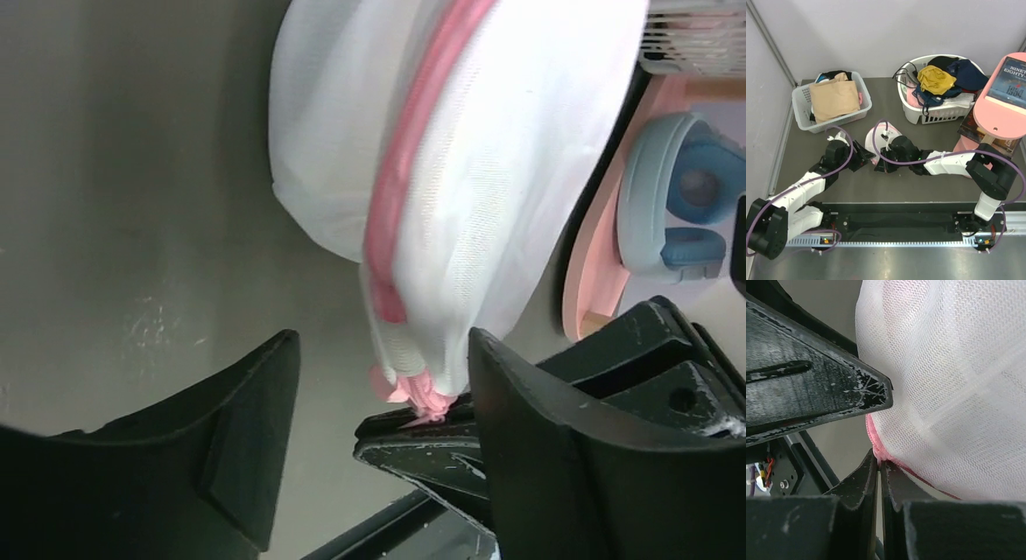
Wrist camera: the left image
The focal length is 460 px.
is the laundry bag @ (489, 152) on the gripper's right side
yes
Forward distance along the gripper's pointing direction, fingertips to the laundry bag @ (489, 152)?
About 2.7 centimeters along the axis.
